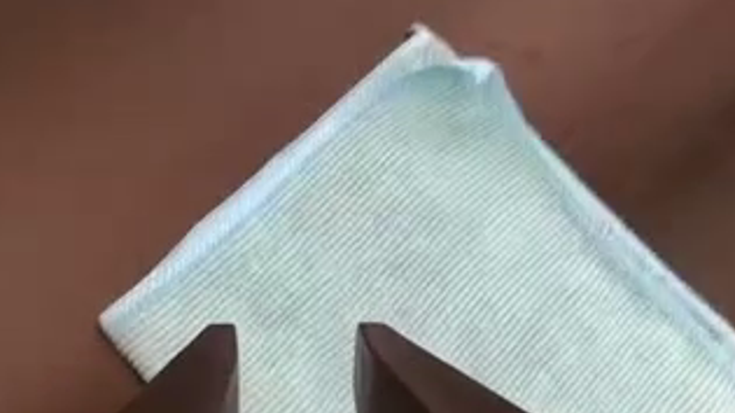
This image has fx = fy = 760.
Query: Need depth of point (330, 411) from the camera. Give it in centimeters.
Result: 20.7 centimeters
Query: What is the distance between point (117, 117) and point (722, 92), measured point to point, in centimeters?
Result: 21.9 centimeters
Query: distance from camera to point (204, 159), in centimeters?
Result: 21.6 centimeters
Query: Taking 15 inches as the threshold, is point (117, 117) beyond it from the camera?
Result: nope
